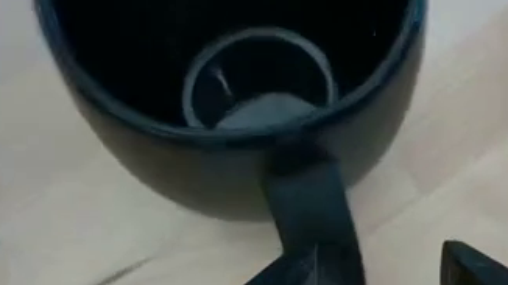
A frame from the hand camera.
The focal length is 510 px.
Q1. The handle: offset from the fingertips, in the hand frame?
A1. left: 0.016 metres, up: 0.015 metres and forward: 0.009 metres

